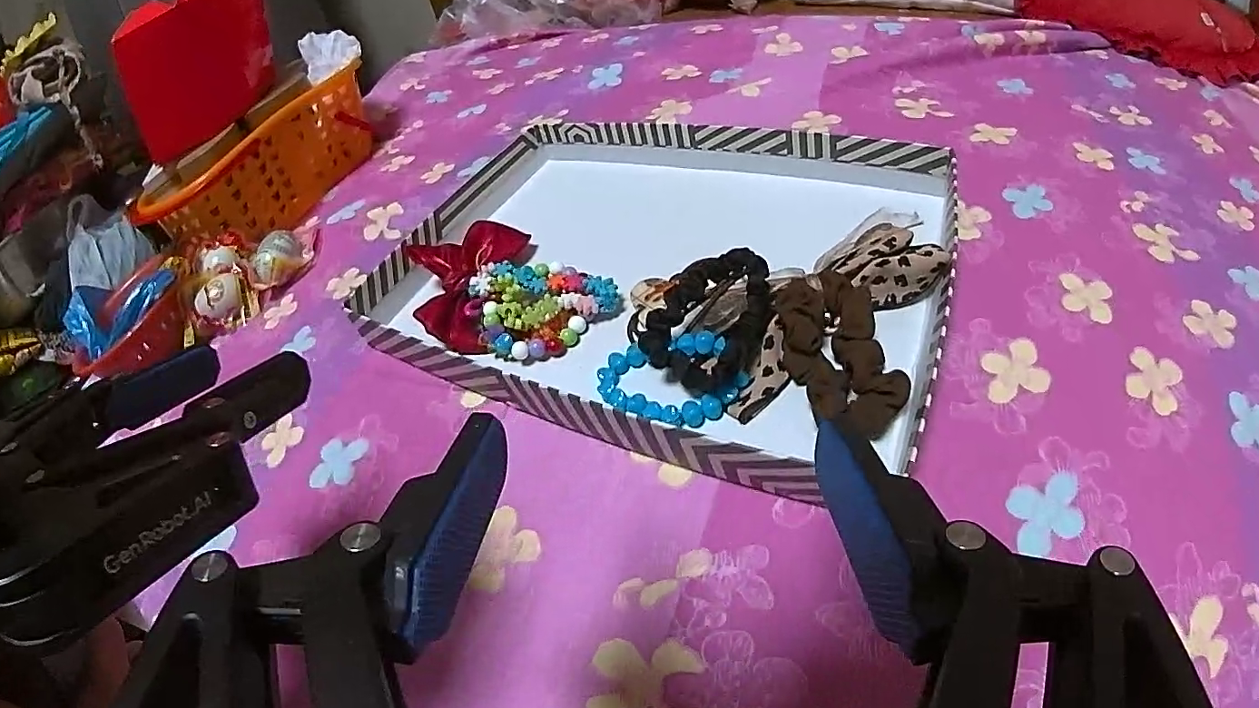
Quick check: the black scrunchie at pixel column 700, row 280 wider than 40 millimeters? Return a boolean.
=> True
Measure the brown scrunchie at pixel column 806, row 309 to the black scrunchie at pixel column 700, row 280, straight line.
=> The distance of the brown scrunchie at pixel column 806, row 309 from the black scrunchie at pixel column 700, row 280 is about 53 millimeters.
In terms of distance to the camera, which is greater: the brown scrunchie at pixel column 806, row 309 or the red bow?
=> As for the brown scrunchie at pixel column 806, row 309 and the red bow, the farther away is the red bow.
